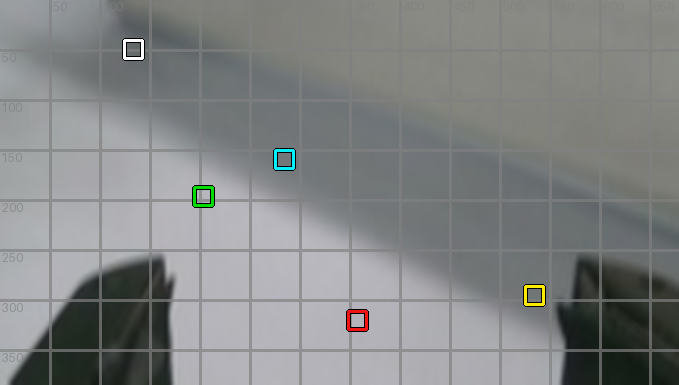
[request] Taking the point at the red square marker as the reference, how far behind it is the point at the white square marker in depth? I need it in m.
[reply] Roughly 0.150 m.
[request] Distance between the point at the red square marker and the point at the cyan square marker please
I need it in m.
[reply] Roughly 0.087 m.
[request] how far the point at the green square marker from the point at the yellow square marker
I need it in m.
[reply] Roughly 0.143 m.
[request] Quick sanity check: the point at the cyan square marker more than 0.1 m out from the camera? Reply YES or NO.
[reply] YES.
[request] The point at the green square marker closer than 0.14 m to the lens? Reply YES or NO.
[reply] NO.
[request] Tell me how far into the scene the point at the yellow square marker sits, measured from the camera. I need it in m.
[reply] Roughly 0.246 m.
